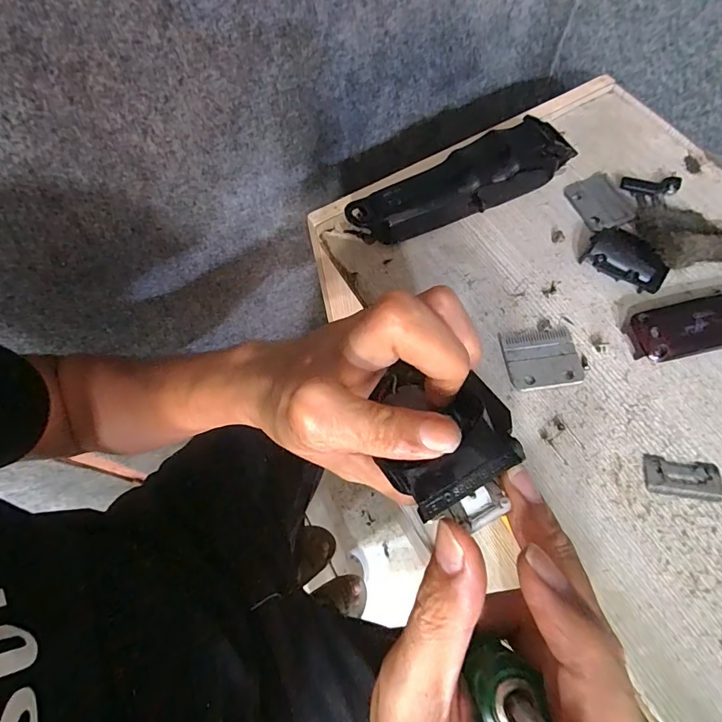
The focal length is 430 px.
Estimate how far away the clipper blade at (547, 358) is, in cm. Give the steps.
Opposite edges: (505, 365), (579, 354)
Real size ~ 4.9 cm
Size in the image = sqrt((579 - 505)**2 + (365 - 354)**2) = 75 px
Depth = focal length * real size / size in the image = 430 * 4.9 / 75 = 28.1 cm
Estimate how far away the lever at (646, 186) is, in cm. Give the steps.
Opposite edges: (619, 186), (681, 186)
Real size ~ 4.7 cm
Size in the image = 681 - 619 = 62 px
Depth = focal length * real size / size in the image = 430 * 4.7 / 62 = 32.6 cm
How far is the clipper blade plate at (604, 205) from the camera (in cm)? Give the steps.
Opposite edges: (584, 179), (620, 227)
Real size ~ 4.6 cm
Size in the image = sqrt((620 - 584)**2 + (227 - 179)**2) = 60 px
Depth = focal length * real size / size in the image = 430 * 4.6 / 60 = 33.0 cm
